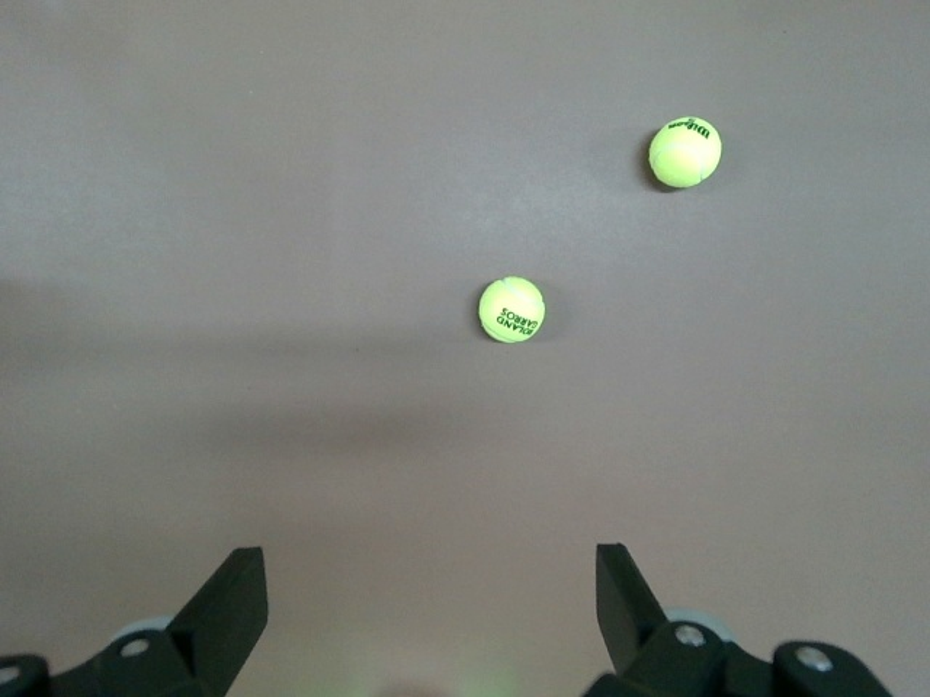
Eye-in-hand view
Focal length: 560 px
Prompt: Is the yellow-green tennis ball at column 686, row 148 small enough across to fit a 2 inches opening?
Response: No.

